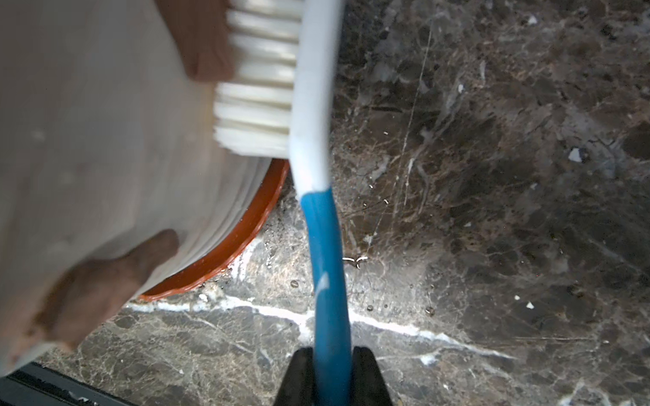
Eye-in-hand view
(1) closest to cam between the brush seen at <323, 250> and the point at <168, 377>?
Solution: the brush seen at <323, 250>
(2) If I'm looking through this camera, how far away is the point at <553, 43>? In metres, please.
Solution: 0.141 meters
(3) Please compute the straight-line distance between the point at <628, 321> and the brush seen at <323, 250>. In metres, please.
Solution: 0.182 meters
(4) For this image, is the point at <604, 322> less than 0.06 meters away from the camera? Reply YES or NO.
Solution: NO
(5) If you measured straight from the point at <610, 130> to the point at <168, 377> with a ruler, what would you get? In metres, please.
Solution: 0.298 meters
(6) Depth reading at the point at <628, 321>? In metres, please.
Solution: 0.152 meters
